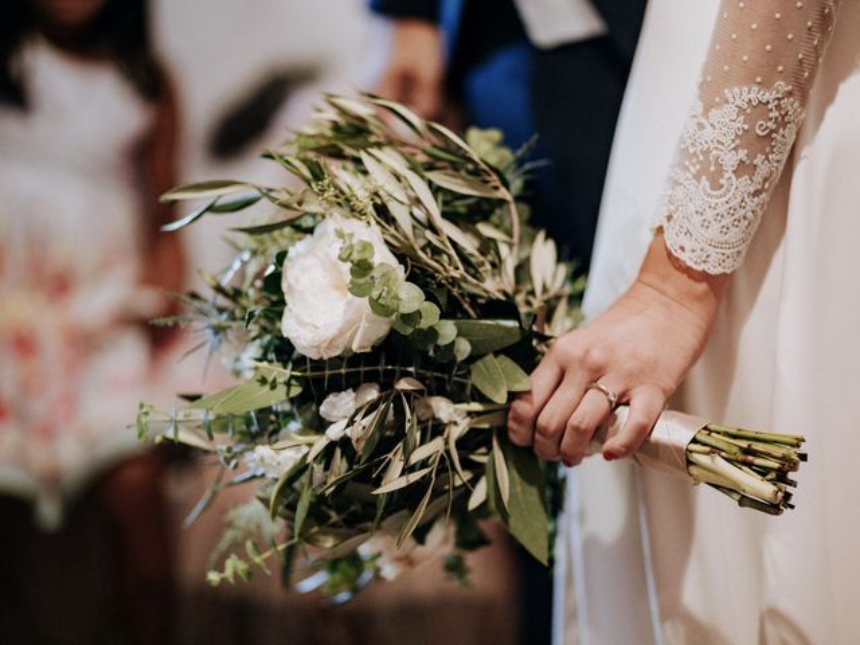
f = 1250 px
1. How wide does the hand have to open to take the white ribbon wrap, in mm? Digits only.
35
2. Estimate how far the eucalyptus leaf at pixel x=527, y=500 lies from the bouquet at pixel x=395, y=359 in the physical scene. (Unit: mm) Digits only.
133
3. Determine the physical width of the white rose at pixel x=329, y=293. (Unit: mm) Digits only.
90
